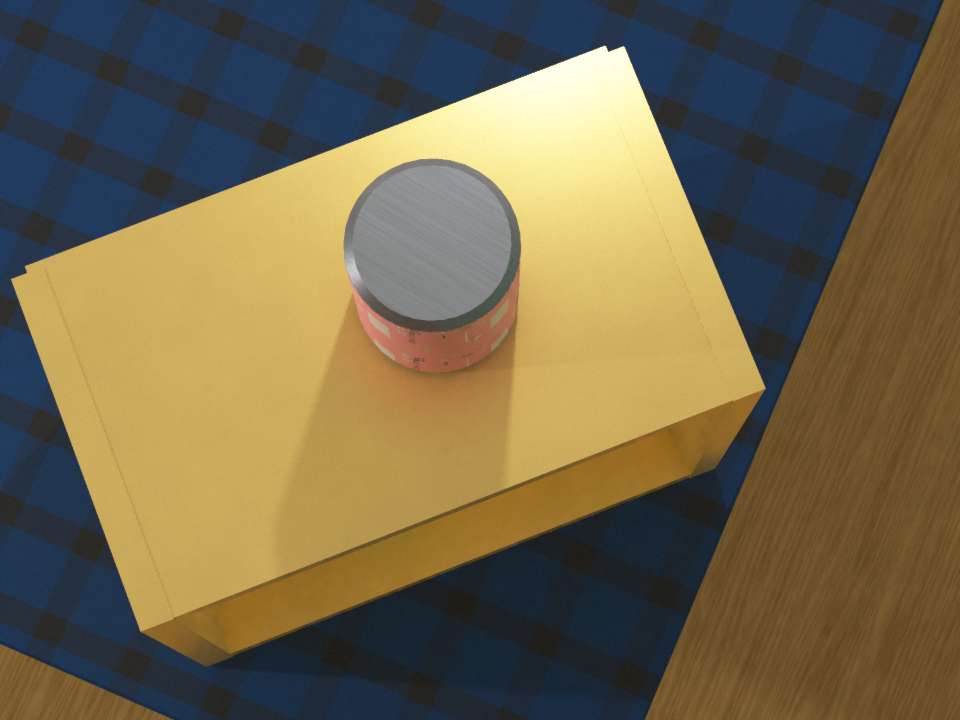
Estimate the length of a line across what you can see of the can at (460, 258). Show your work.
True span: about 7.3 cm
Opposite edges: (351, 286), (520, 243)
Span in the image = sqrt((520 - 351)^2 + (286 - 243)^2) = 174 px
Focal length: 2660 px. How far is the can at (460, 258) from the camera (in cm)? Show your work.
Distance from the camera = focal length * true span / span in the image = 2660 * 7.3 / 174 = 111.6 cm
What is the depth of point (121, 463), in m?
1.201
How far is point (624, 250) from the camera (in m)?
1.217
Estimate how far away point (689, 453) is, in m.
1.433
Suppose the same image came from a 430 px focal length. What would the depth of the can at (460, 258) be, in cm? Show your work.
Distance from the camera = focal length * true span / span in the image = 430 * 7.3 / 174 = 18.0 cm
